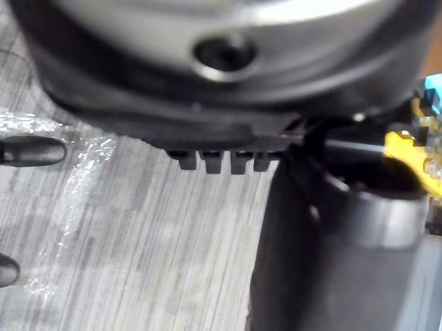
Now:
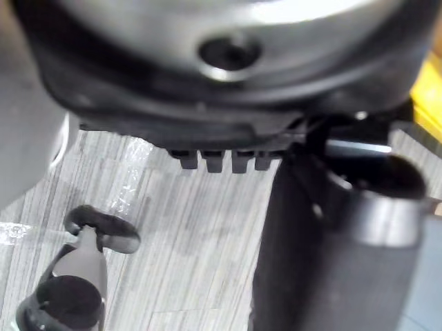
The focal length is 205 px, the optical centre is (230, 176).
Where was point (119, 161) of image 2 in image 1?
[60, 208]
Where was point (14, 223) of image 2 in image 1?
out of view
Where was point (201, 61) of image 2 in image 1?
moved
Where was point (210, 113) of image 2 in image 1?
on the gripper
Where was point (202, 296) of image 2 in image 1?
out of view
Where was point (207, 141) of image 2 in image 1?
on the gripper
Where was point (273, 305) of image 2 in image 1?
on the gripper
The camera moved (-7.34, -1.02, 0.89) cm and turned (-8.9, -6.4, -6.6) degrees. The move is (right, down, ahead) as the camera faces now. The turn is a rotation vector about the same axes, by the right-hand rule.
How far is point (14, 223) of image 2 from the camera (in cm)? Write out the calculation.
In image 1: out of view, so can't triangulate
Depth ≈ 52.8 cm
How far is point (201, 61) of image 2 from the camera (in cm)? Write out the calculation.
In image 1: it moved, so can't triangulate
Depth ≈ 4.1 cm
